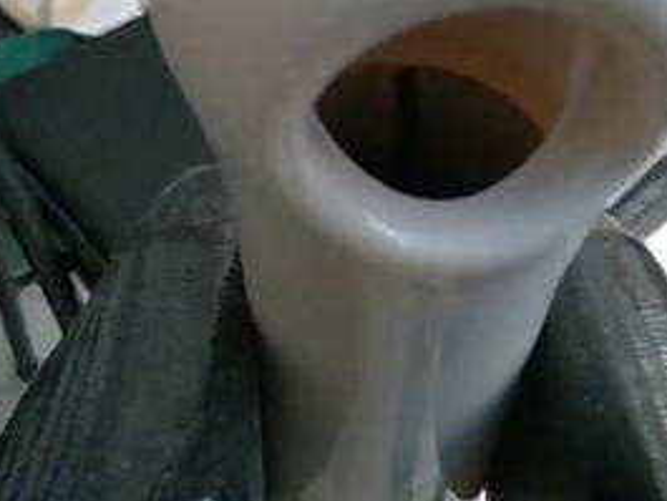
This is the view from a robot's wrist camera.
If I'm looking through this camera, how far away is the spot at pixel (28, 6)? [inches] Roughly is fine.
Around 39 inches.
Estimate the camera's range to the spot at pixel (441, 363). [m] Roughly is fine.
The depth is 0.07 meters.
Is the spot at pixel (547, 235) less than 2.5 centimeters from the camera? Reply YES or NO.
NO
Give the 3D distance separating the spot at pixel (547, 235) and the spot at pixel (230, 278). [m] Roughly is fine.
Around 0.02 meters.
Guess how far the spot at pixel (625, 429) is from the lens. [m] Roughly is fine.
Its depth is about 0.06 meters.
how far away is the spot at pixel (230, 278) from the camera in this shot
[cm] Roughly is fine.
About 7 centimeters.
